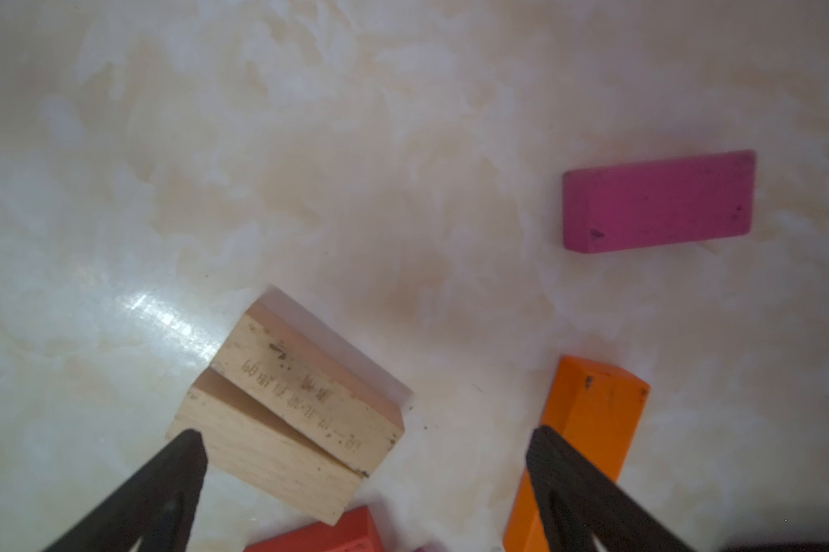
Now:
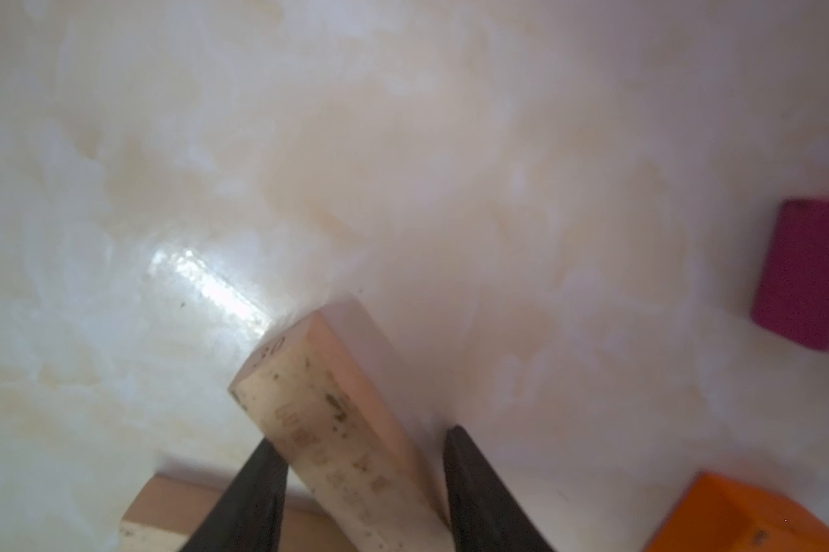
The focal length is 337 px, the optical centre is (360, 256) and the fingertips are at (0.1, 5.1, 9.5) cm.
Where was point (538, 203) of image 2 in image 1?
[427, 188]
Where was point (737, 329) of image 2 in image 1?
[558, 254]
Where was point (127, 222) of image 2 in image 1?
[169, 222]
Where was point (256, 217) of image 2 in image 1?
[255, 212]
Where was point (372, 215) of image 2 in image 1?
[328, 204]
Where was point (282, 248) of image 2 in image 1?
[273, 231]
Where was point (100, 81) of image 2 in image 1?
[155, 135]
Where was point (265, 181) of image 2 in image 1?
[260, 189]
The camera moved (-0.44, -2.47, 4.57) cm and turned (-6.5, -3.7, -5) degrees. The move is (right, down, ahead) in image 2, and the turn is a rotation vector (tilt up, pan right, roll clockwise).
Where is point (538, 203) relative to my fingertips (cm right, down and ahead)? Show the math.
Same point in image 1: (427, 188)
Lens distortion: small
Without the rotation = (427, 188) rotated by (6.5, 3.7, 5) degrees = (460, 153)
Shift in x = 460 - 538 = -78 px
Pixels from centre = 460 - 360 = 100 px
Depth = (focal length · move right - pixels from centre · move ahead) / shift = (337 · (-0.44) - 100 · 4.57) / (-78) = (-148.28 - 457) / (-78) = -605.28 / (-78) = 7.8 cm
Right of the camera = (x - centre x) · depth / focal length = (538 - 360) · 7.8 / 337 = 4.1 cm
Down from the camera = (y - centre y) · depth / focal length = (203 - 256) · 7.8 / 337 = -1.2 cm
Offset = (right, down, depth) - fingertips = (4.1, -1.2, 7.8) - (0.1, 5.1, 9.5) = (4.0, -6.3, -1.7) cm
Is that point where the fingertips would close? no
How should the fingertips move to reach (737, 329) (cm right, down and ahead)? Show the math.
Same point in image 1: (558, 254)
Lens distortion: small
Without the rotation = (558, 254) rotated by (6.5, 3.7, 5) degrees = (590, 234)
Shift in x = 590 - 737 = -147 px
Pixels from centre = 590 - 360 = 230 px
Depth = (focal length · move right - pixels from centre · move ahead) / shift = (337 · (-0.44) - 230 · 4.57) / (-147) = (-148.28 - 1051.1) / (-147) = -1199.38 / (-147) = 8.2 cm
Right of the camera = (x - centre x) · depth / focal length = (737 - 360) · 8.2 / 337 = 9.2 cm
Down from the camera = (y - centre y) · depth / focal length = (329 - 256) · 8.2 / 337 = 1.8 cm
Offset = (right, down, depth) - fingertips = (9.2, 1.8, 8.2) - (0.1, 5.1, 9.5) = (9.1, -3.3, -1.3) cm
Is that point where the fingertips would close? no
